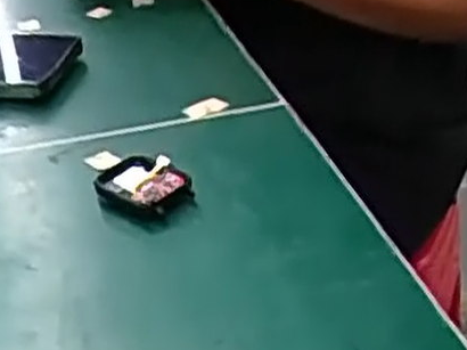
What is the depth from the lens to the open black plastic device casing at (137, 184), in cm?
45.6
